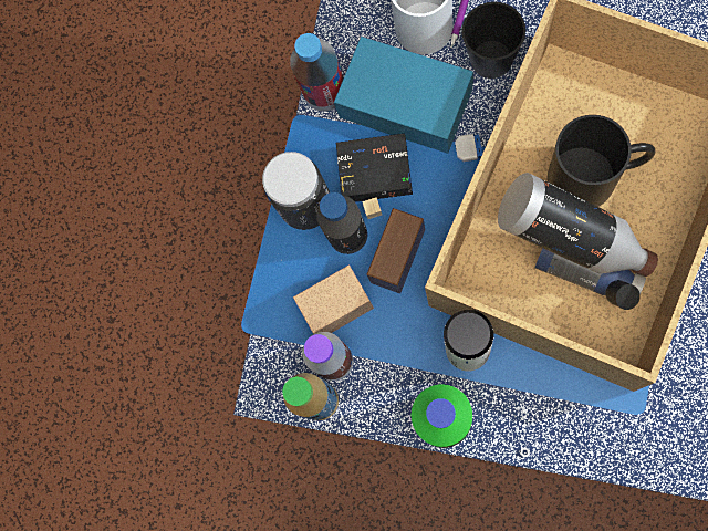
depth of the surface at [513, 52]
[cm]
105.9 centimetres
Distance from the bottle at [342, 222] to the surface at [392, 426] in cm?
25.2 centimetres
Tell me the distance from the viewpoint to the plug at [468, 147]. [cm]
111.0 centimetres
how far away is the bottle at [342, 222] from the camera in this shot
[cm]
100.4 centimetres
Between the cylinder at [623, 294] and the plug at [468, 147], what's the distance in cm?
26.7 centimetres
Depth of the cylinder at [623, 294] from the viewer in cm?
99.3 centimetres
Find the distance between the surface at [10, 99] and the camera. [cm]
205.5 centimetres
